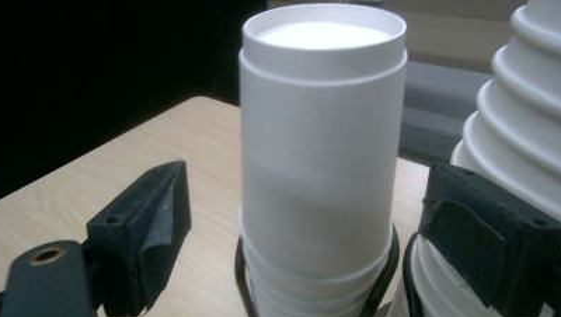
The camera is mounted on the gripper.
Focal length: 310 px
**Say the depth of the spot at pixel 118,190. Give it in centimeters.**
43.4 centimeters or so.

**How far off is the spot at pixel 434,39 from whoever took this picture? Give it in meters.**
I'd say 1.317 meters.

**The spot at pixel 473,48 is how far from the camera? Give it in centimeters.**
Maybe 123.9 centimeters.

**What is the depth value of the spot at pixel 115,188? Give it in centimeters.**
Close to 43.7 centimeters.

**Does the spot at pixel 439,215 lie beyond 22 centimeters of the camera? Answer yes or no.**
No

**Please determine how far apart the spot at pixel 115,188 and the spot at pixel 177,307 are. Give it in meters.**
That's roughly 0.223 meters.

